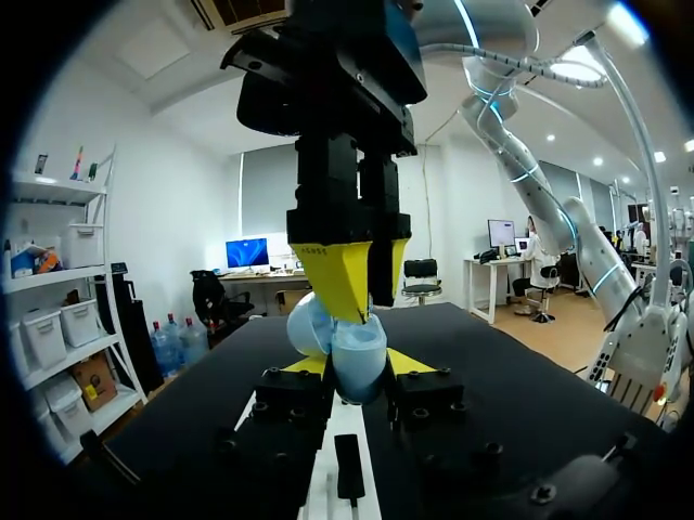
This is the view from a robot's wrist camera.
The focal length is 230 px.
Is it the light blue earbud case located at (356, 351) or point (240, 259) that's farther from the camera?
I think point (240, 259).
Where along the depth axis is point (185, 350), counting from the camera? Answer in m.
About 1.403 m.
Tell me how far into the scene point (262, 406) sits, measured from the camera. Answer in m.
About 0.066 m.
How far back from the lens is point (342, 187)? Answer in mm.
75 mm.
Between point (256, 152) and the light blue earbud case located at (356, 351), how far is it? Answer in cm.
Best guess: 346.0 cm.
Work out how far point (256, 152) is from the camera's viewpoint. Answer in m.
Approximately 2.763 m.
